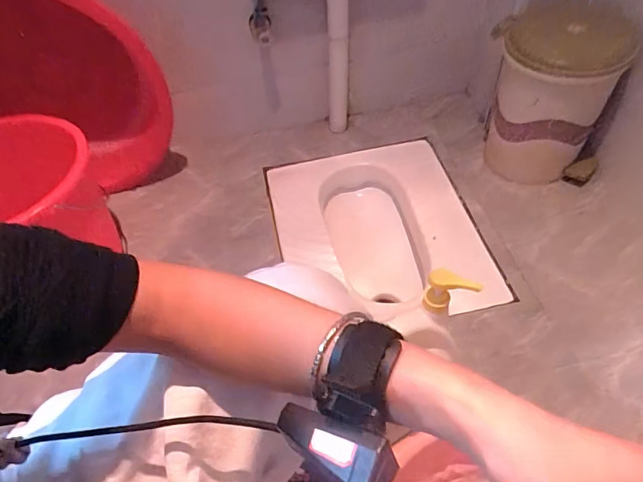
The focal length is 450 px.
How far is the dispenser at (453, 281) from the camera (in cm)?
59.2
